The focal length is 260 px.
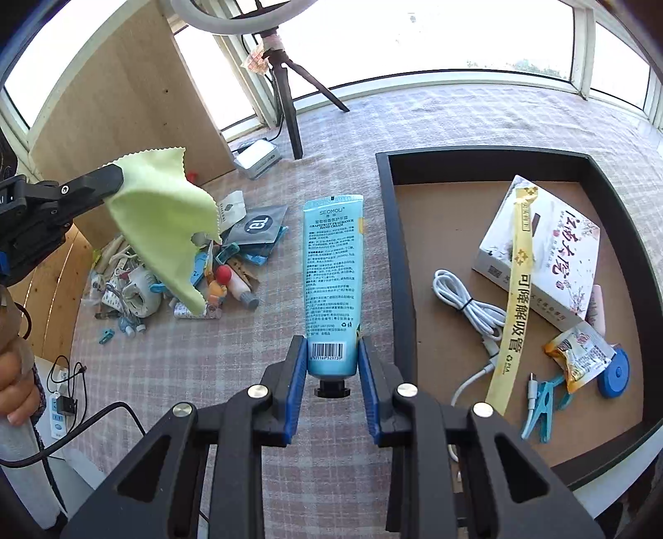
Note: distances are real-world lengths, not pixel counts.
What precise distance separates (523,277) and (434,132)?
28.3 centimetres

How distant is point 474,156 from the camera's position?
23.7 cm

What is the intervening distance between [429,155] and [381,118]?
0.19m

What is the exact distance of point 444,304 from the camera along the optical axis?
212 millimetres

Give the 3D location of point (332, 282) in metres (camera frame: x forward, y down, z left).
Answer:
(0.121, 0.003, 0.000)

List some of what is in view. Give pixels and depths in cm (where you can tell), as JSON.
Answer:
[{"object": "yellow straw packet", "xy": [516, 299], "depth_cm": 15.8}, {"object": "white cable", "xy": [468, 307]}, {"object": "white box", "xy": [546, 256], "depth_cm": 16.3}, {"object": "blue hand cream tube", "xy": [333, 274], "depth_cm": 12.2}]

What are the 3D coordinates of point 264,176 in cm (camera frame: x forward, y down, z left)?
(38.0, -16.1, 10.9)

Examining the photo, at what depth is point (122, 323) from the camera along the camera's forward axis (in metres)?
0.31

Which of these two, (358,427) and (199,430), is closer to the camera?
(199,430)

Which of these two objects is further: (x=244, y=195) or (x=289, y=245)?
(x=244, y=195)

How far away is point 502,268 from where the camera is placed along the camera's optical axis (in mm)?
181

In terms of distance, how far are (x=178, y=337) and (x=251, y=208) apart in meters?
0.20

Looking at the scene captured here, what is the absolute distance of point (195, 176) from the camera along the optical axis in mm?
414

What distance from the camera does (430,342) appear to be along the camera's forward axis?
202 millimetres

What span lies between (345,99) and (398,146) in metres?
0.23

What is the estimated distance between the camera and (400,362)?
0.16m

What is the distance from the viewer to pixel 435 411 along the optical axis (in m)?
0.07

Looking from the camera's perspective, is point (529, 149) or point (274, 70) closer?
point (529, 149)
